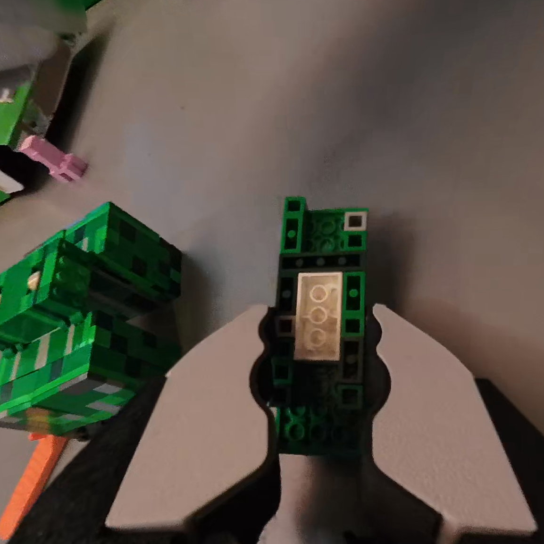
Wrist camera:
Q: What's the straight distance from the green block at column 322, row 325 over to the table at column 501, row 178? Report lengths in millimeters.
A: Somewhere around 95 millimeters.
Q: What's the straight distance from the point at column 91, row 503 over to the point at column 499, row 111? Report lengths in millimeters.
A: Somewhere around 198 millimeters.
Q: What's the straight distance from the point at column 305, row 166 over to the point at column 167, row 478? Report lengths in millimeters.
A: Somewhere around 183 millimeters.
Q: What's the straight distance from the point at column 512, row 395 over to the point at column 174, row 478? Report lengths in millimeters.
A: Somewhere around 104 millimeters.
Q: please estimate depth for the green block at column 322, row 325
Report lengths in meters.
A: I'd estimate 0.131 meters.
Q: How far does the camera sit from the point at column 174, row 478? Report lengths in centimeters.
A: Depth: 6.6 centimeters.
